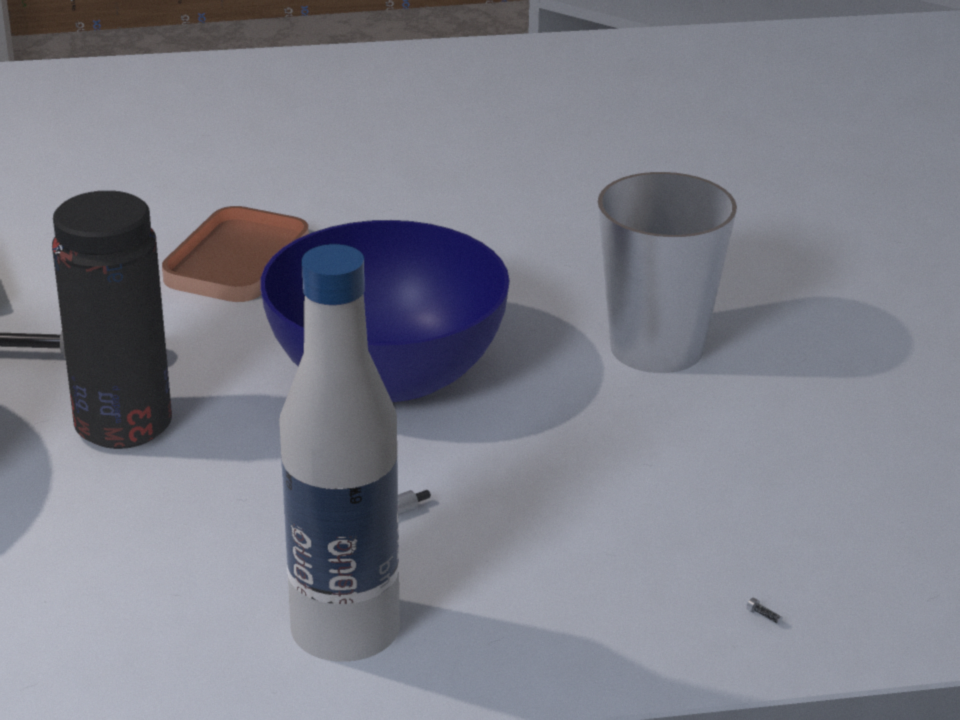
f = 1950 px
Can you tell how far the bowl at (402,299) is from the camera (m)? ~1.32 m
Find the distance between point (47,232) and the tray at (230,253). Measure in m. ~0.14 m
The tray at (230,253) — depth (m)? ~1.41 m
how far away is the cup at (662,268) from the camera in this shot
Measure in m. ~1.24 m
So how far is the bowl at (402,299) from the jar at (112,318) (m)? ~0.24 m
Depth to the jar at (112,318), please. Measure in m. ~1.15 m
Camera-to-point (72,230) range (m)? ~1.13 m
